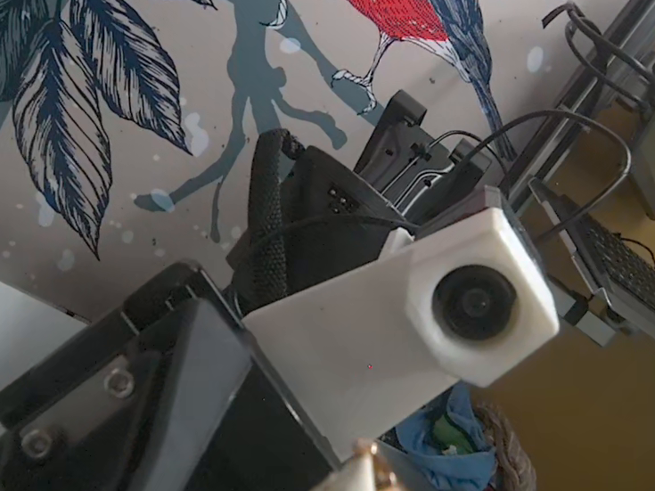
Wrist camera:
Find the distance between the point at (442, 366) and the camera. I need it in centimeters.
Looks like 16.2 cm.
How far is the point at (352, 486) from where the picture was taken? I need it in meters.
It's roughly 0.079 m from the lens.
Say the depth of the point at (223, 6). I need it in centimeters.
It's 60.4 cm away.
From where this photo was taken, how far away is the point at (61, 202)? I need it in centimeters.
Approximately 68.4 cm.
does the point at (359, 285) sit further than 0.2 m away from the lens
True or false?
False
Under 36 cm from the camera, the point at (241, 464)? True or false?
True
